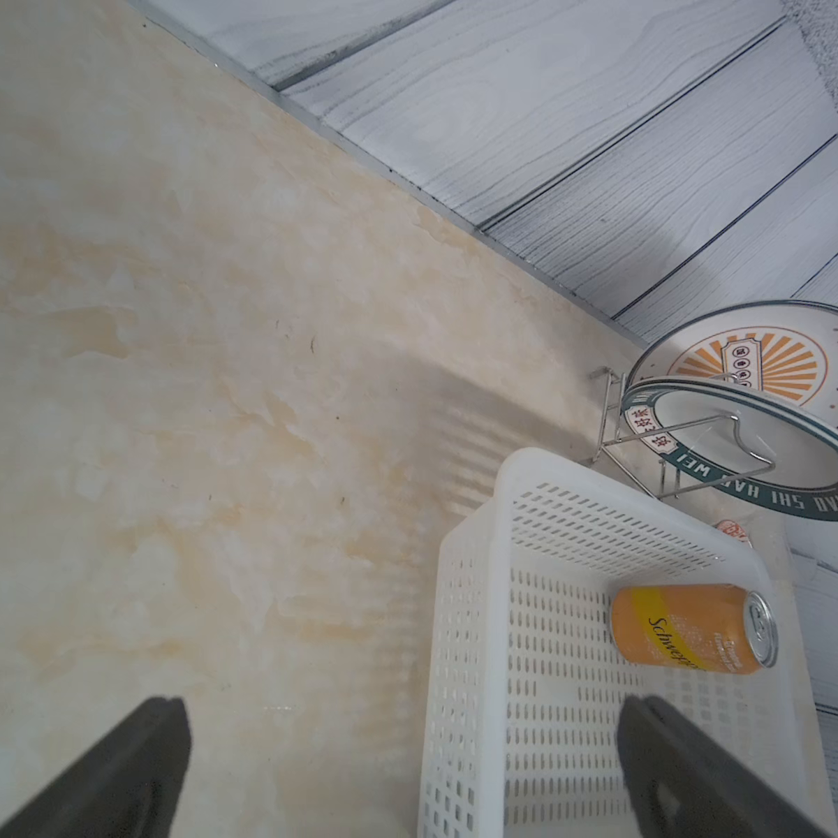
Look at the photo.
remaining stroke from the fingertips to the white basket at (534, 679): 7 inches
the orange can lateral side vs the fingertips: right
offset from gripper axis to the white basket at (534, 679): right by 5 inches; down by 9 inches
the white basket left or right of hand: right
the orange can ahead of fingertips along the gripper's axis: 8 inches
